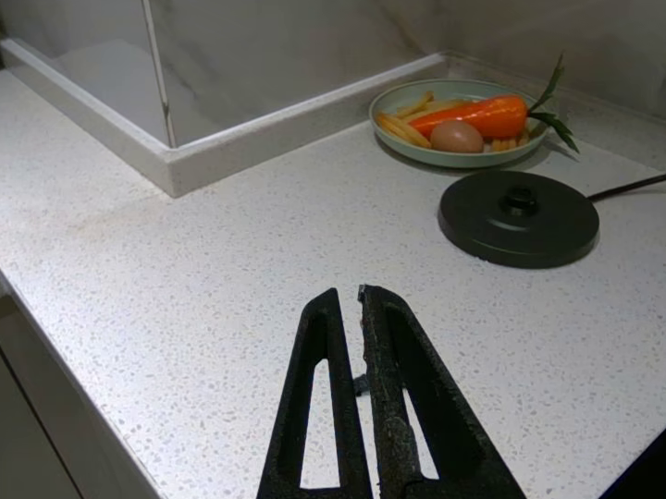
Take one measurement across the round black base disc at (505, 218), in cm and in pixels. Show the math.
Physical size ≈ 14.0 cm
Edge pixels: (437, 211), (598, 229)
Size in pixels = √((598 − 437)² + (229 − 211)²) = 162 px
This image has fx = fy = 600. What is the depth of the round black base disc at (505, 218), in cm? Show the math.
Distance = focal length × physical size ÷ size in pixels = 600 × 14.0 ÷ 162 = 51.9 cm
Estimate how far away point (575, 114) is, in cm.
67.1
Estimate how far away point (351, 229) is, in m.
0.56
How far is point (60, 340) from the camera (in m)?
0.46
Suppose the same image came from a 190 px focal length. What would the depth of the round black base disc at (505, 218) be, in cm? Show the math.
Distance = focal length × physical size ÷ size in pixels = 190 × 14.0 ÷ 162 = 16.4 cm
